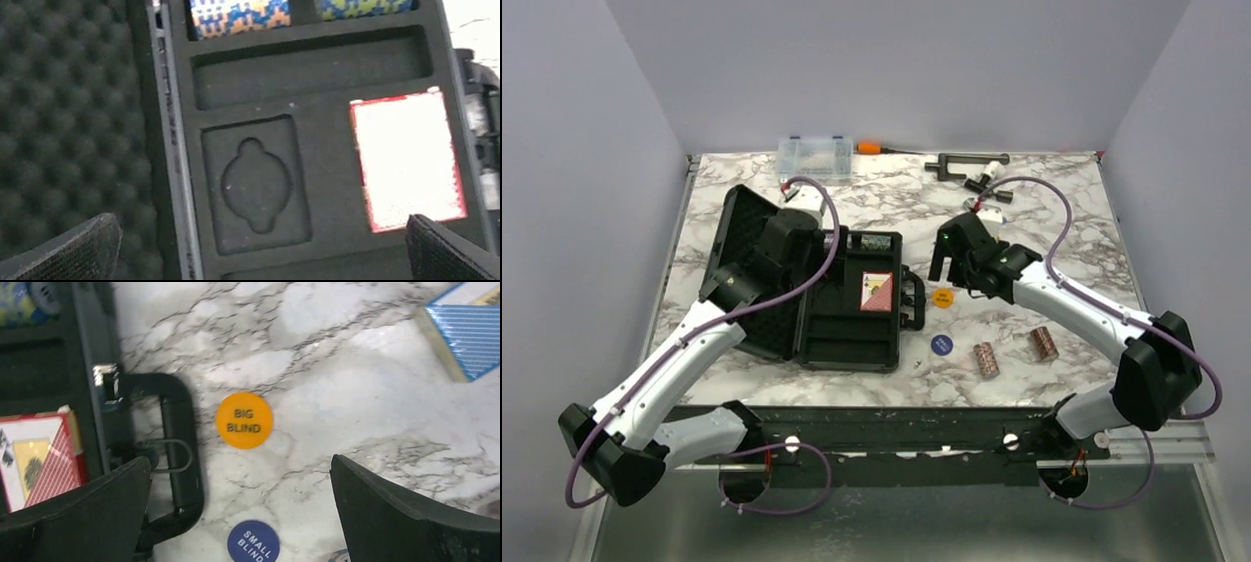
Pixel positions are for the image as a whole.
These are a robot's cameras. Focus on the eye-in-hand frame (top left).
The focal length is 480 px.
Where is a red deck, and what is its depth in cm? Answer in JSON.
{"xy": [408, 162], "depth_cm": 33.0}
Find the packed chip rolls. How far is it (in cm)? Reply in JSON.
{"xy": [239, 5], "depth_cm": 33.3}
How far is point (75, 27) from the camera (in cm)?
31.8
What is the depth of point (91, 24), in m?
0.327
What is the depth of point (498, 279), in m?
0.092
